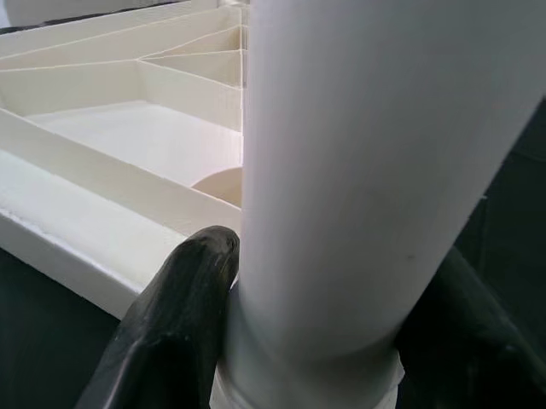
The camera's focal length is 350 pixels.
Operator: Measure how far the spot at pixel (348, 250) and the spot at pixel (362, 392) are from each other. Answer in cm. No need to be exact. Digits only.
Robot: 4
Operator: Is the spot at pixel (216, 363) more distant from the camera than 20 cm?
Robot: no
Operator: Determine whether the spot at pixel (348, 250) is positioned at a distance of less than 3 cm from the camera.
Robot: no
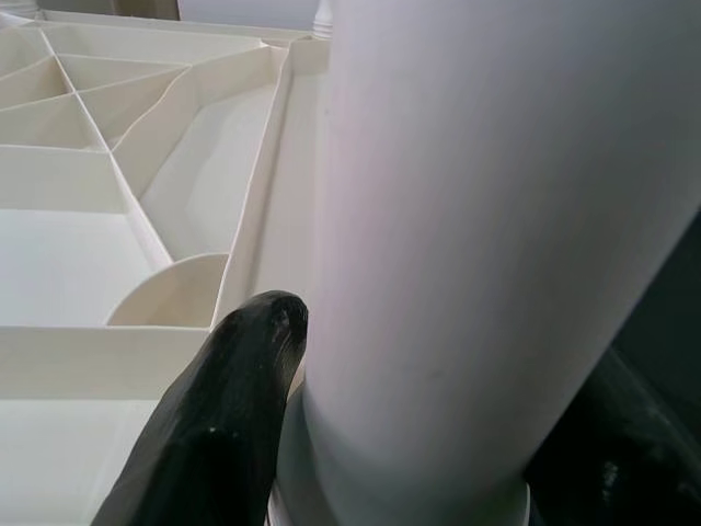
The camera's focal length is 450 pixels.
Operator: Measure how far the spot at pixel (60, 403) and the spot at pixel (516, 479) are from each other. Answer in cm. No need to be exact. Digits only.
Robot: 11
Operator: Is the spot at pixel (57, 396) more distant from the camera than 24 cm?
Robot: no
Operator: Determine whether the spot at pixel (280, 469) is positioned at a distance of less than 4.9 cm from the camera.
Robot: no
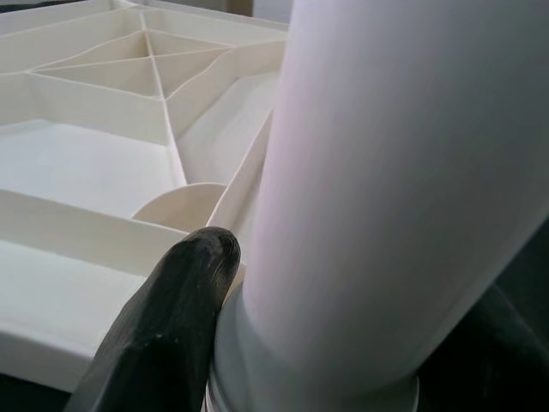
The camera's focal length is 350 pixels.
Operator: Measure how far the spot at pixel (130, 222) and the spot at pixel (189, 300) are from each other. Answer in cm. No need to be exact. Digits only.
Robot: 7
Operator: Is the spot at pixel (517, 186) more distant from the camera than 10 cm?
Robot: no
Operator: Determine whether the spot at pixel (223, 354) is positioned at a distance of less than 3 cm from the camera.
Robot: no
